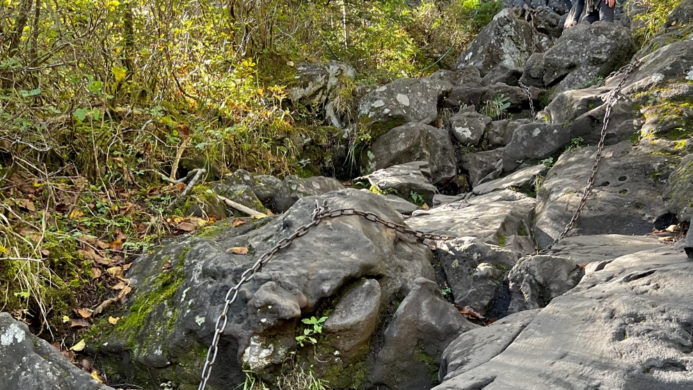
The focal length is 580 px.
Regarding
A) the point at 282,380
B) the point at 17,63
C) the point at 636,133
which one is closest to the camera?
the point at 282,380

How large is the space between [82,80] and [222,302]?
2750 millimetres

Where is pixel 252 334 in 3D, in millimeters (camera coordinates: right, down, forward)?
(-541, 810, 3396)

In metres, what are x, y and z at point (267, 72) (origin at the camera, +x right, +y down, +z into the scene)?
(-1.13, -1.77, 8.51)

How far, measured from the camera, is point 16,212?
4.55m

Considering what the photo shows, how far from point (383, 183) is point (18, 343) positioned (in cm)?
464

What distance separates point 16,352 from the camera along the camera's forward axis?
10.3ft

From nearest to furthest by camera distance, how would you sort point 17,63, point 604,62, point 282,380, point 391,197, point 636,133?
point 282,380 < point 17,63 < point 636,133 < point 391,197 < point 604,62

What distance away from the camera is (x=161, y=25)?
617cm

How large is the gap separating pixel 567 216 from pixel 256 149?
371 centimetres

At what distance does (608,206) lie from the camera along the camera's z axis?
16.3 feet

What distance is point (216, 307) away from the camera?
3633 millimetres

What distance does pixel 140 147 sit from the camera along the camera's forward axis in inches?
223

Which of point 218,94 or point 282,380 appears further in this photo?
point 218,94

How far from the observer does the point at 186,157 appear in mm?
6206

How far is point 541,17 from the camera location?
14284 millimetres

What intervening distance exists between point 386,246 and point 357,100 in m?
5.15

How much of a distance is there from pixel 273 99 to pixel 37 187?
340 cm

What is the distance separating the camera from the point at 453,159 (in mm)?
8411

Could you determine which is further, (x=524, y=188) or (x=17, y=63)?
(x=524, y=188)

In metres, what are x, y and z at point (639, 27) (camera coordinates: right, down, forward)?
(5.03, -2.88, 9.91)

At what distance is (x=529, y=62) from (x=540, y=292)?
24.3ft

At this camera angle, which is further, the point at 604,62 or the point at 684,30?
the point at 604,62
